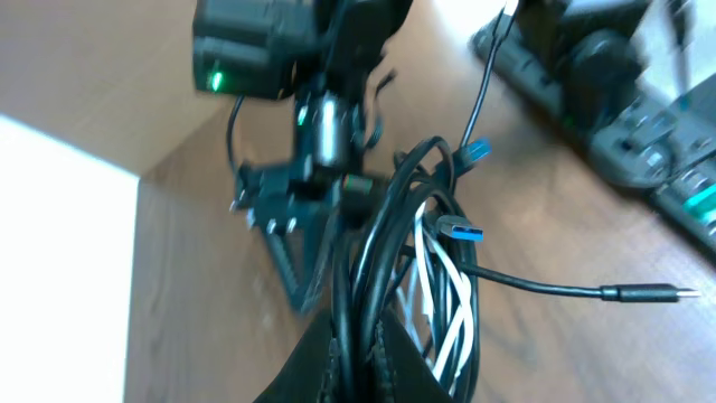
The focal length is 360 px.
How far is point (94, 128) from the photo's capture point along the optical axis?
76.3cm

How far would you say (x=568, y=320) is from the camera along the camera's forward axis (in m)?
0.313

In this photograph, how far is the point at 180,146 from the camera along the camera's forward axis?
0.850 metres

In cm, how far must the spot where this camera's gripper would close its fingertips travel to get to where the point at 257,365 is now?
42.8

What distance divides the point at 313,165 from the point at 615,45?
225 millimetres

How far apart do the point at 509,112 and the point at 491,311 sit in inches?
9.20

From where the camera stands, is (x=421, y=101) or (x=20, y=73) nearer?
(x=421, y=101)

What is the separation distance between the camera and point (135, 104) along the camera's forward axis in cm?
75.3

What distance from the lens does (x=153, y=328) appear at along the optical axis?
23.89 inches

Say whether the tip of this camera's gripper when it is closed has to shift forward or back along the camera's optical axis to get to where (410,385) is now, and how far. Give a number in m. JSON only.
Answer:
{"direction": "back", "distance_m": 0.037}

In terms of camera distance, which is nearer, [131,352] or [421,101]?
[421,101]

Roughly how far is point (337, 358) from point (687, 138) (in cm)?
36.1

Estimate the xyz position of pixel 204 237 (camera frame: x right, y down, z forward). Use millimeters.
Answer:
(-278, 65, 643)

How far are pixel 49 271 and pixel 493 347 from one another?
0.698 metres

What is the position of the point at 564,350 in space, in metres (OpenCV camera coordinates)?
(0.173, 0.127, 0.305)

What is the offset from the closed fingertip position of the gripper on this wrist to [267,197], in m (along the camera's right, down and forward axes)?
(-0.063, -0.036, 0.155)

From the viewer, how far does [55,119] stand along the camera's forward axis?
72.4 centimetres

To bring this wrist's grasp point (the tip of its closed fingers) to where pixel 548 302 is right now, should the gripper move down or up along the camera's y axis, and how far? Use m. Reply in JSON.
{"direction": "down", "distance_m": 0.058}

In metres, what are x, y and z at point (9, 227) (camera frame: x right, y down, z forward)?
(-0.580, 0.043, 0.594)

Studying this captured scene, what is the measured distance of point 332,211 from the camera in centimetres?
23.7

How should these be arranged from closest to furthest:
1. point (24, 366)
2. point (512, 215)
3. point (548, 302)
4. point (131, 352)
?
1. point (548, 302)
2. point (512, 215)
3. point (24, 366)
4. point (131, 352)

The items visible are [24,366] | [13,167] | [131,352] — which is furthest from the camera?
[13,167]

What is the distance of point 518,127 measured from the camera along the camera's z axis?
41.8 cm

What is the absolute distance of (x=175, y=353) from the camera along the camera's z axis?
1.819 feet

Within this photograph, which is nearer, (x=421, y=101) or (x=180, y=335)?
(x=421, y=101)

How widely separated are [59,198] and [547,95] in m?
0.849

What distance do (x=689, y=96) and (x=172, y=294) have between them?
28.46 inches
